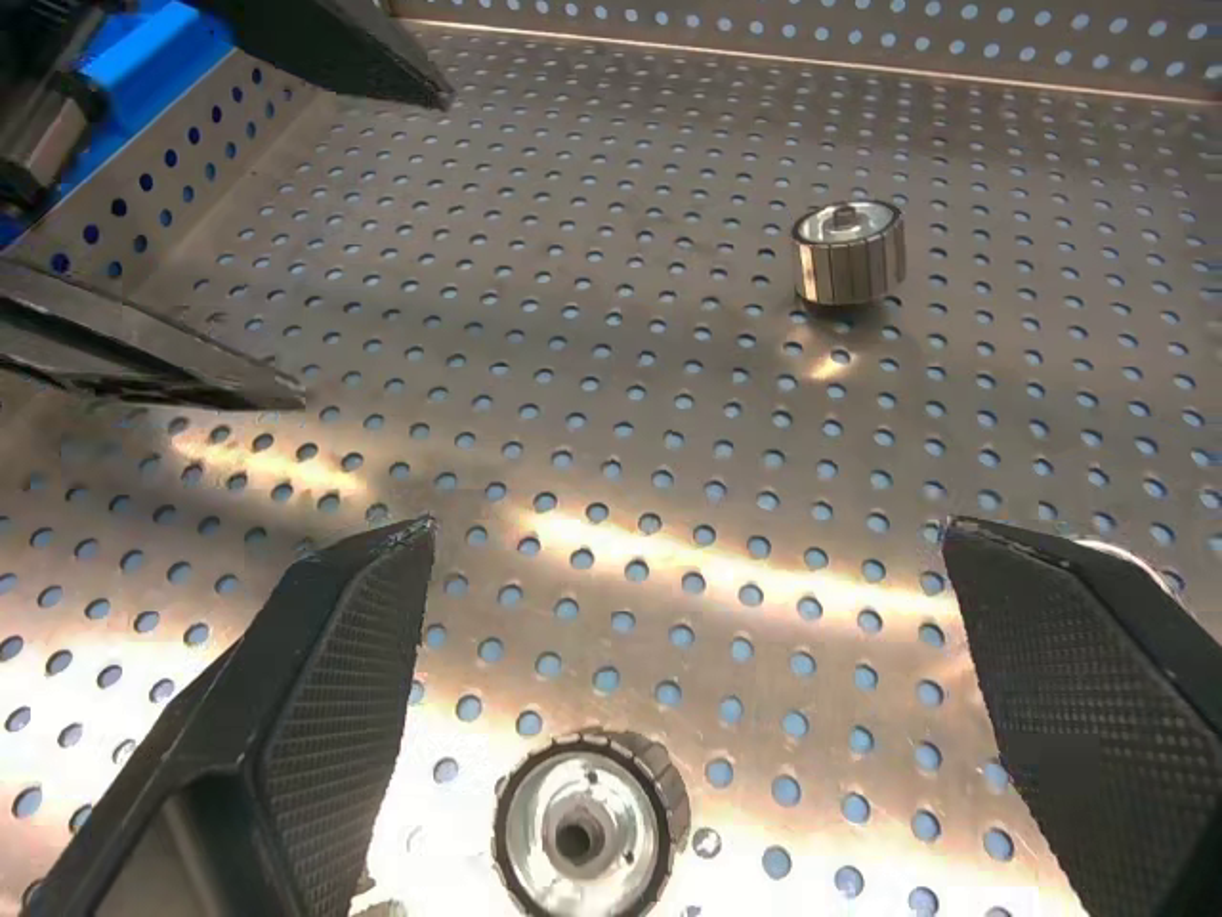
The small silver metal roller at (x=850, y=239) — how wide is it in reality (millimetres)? 35 millimetres
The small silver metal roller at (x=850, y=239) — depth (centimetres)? 25.1 centimetres
